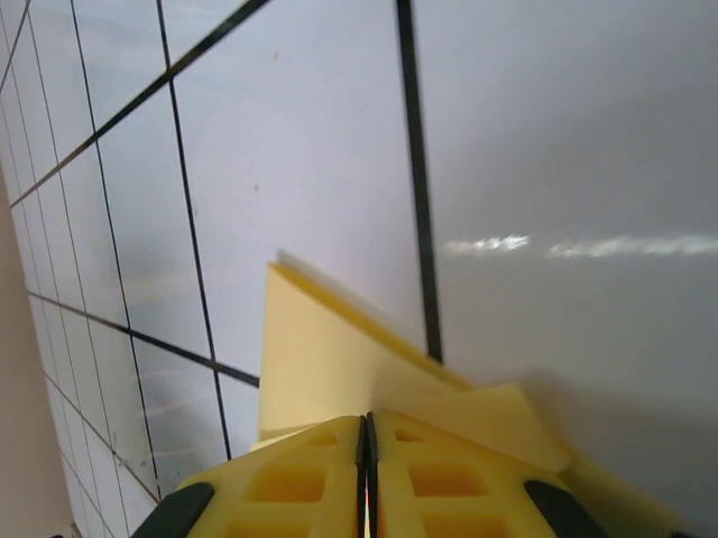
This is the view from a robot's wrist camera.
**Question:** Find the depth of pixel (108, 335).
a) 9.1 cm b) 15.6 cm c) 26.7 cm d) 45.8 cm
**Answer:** c

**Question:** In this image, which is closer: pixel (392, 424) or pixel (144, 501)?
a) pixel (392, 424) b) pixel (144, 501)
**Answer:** a

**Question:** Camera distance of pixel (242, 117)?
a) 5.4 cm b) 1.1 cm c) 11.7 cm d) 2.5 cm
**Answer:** c

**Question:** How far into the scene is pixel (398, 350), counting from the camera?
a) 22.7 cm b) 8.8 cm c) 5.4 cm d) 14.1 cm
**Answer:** b

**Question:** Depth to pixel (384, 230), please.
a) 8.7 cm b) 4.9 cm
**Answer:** a

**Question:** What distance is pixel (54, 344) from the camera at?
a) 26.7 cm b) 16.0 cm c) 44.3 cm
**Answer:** c

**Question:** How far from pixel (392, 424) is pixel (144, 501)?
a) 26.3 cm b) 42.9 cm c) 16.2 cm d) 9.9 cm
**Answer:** a

